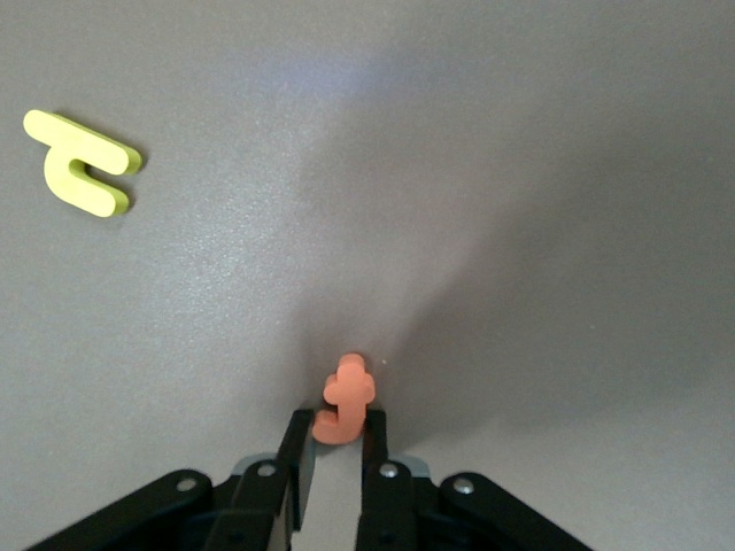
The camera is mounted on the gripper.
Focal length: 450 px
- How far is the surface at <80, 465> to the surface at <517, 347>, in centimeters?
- approx. 16.8 cm
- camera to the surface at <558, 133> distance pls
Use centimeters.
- approx. 13.1 cm
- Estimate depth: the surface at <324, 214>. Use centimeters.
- approx. 14.2 cm
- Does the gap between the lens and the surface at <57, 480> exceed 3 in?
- yes
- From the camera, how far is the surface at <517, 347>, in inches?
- approx. 5.8 in
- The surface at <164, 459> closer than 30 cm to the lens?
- yes
